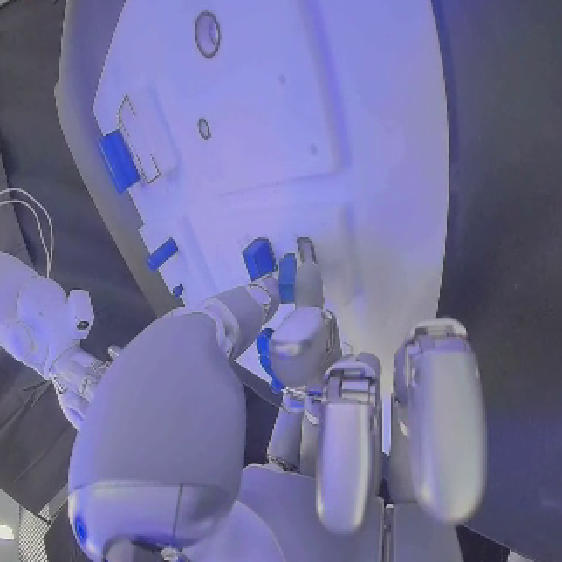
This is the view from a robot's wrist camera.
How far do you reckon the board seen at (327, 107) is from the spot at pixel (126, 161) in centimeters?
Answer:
25.3 centimetres
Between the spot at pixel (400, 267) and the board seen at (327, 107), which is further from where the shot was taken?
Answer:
The spot at pixel (400, 267)
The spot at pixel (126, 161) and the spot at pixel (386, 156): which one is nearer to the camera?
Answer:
The spot at pixel (386, 156)
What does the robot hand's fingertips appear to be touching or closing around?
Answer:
A small blue piece
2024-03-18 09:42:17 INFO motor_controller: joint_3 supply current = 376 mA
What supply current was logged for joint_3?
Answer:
The logged supply current for joint_3 was 376 mA.
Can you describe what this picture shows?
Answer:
A pale robotic hand reaches toward small blue pieces on a large whitish surface, with another robotic hand visible at the left.
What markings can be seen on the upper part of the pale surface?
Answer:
It has two dark-outlined oval shapes, one larger than the other.
